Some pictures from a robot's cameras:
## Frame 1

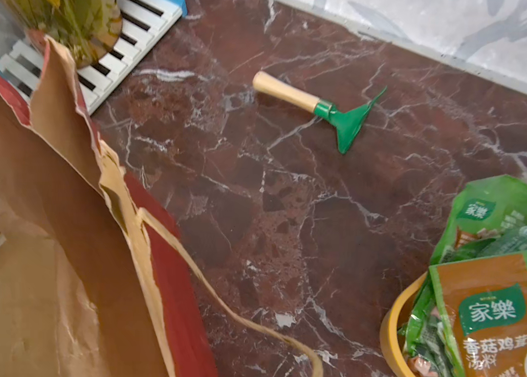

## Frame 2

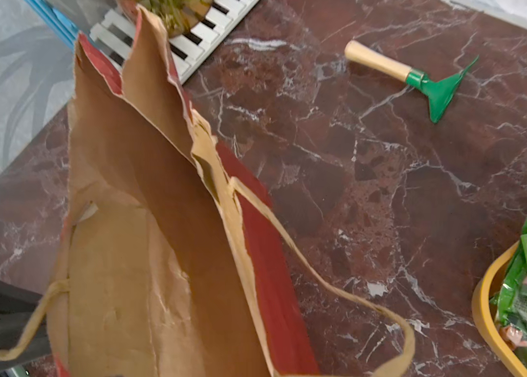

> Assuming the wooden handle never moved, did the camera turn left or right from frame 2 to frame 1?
right
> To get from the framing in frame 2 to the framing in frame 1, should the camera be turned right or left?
right
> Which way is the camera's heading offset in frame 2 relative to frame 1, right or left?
left
